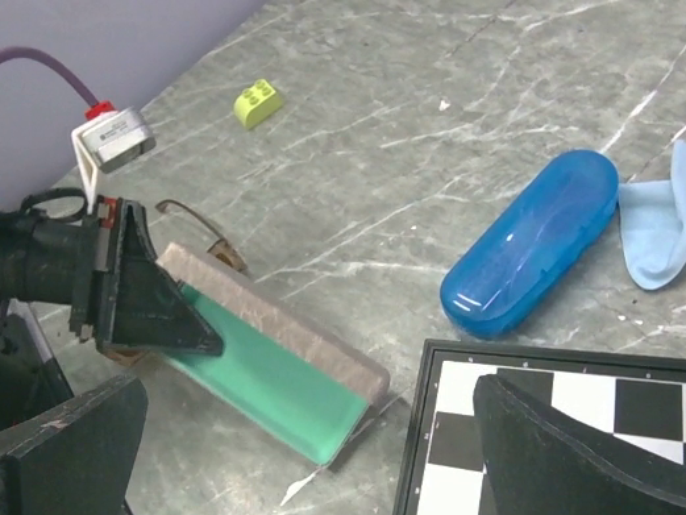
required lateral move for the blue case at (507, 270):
Right
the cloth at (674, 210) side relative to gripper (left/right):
Right
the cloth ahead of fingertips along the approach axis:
23.0 cm
